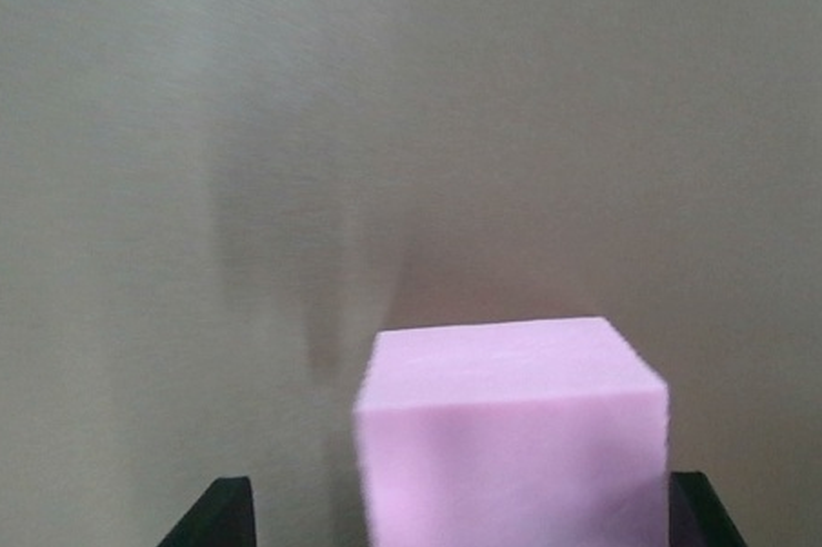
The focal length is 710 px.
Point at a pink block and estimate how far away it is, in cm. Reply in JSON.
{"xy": [513, 437], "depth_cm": 13.8}
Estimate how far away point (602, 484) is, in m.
0.141
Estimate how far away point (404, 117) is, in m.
0.187
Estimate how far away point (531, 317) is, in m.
0.196
